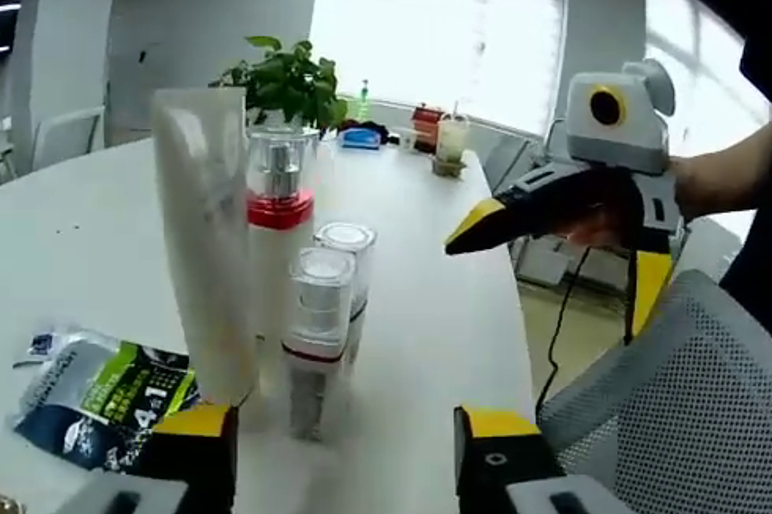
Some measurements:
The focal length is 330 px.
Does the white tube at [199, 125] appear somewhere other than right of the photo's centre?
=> yes
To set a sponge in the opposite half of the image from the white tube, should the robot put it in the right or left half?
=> right
